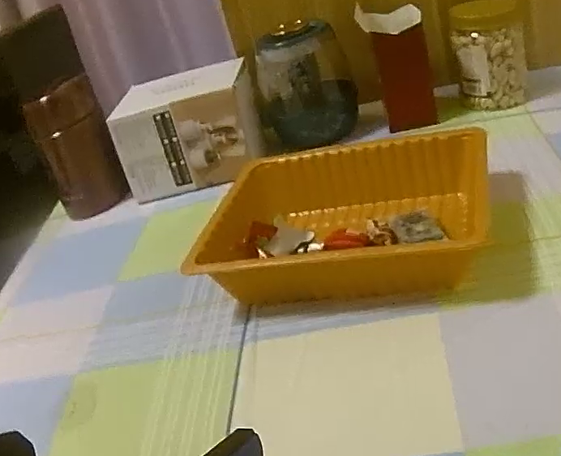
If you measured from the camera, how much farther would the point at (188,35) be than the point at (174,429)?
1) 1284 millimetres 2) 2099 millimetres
1) 1284 millimetres
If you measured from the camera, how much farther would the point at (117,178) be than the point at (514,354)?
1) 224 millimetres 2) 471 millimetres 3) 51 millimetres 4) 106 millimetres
2) 471 millimetres
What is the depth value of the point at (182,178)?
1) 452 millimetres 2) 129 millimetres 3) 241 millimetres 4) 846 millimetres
4) 846 millimetres
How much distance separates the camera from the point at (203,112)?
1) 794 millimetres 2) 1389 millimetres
1) 794 millimetres
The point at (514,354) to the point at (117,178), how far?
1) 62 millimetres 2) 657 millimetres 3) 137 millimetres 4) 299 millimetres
2) 657 millimetres
